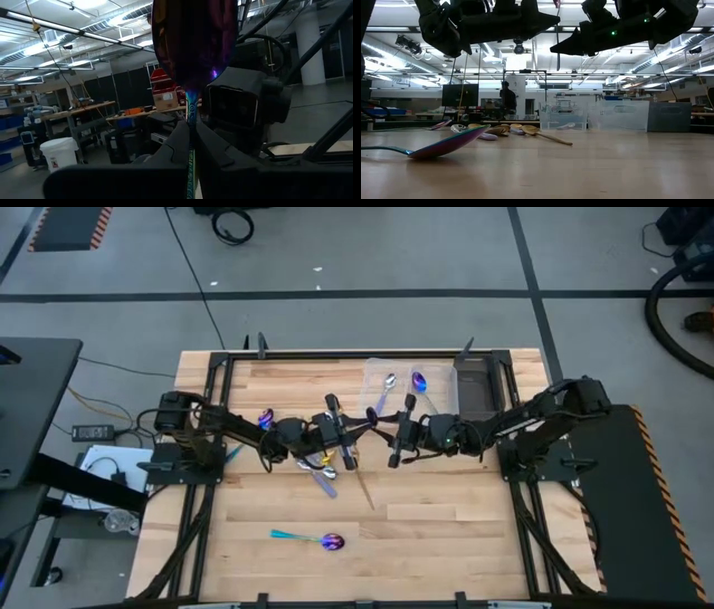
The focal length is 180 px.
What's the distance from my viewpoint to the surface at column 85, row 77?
4.94 metres

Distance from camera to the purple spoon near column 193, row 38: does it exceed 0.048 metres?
yes

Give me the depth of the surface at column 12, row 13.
2.82 metres

